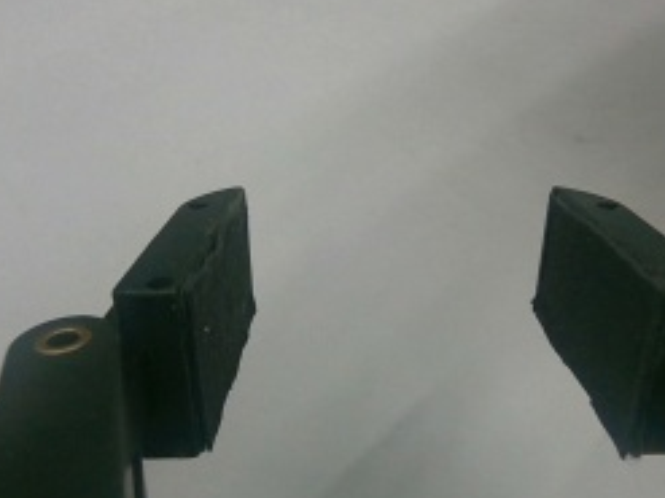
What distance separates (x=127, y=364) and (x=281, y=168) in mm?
134

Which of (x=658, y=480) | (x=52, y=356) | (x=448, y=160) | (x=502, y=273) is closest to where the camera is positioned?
(x=52, y=356)

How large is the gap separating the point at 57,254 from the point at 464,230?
0.409 ft

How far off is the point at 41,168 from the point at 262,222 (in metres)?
0.080

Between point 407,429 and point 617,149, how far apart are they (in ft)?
0.445

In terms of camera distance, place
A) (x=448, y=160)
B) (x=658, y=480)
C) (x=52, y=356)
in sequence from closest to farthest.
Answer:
(x=52, y=356)
(x=658, y=480)
(x=448, y=160)

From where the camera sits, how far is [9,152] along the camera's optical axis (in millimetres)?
207

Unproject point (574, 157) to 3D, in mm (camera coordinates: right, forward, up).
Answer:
(87, 206, 33)

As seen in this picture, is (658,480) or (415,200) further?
(415,200)

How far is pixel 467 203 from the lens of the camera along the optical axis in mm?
192

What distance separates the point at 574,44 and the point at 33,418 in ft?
0.851

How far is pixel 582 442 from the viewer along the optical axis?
140 millimetres

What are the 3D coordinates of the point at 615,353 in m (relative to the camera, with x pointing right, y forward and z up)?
(0.041, 0.083, -0.015)

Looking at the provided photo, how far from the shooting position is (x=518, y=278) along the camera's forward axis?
0.172m

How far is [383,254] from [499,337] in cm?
4.3

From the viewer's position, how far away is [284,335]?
160 mm

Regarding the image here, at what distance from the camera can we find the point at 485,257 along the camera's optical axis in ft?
0.582

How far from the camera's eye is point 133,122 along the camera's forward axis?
8.56 inches

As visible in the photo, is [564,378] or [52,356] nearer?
[52,356]

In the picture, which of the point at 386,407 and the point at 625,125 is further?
the point at 625,125

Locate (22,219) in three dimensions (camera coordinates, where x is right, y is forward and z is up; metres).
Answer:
(-0.097, 0.187, 0.009)

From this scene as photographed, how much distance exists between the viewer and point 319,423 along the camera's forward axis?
0.473 feet

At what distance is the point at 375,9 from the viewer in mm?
270
